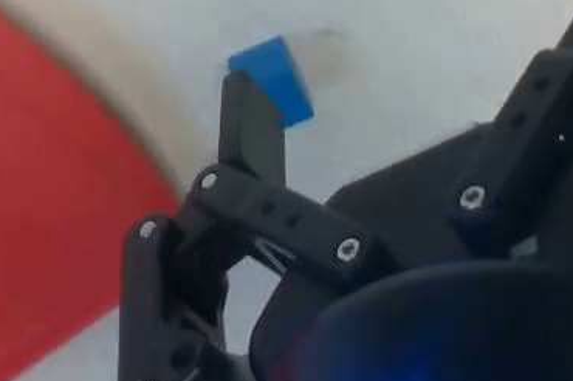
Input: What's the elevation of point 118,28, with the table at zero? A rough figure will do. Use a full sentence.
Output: Point 118,28 is 0 centimetres above the table.
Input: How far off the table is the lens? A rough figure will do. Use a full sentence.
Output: The lens's height over the table is 38 centimetres.
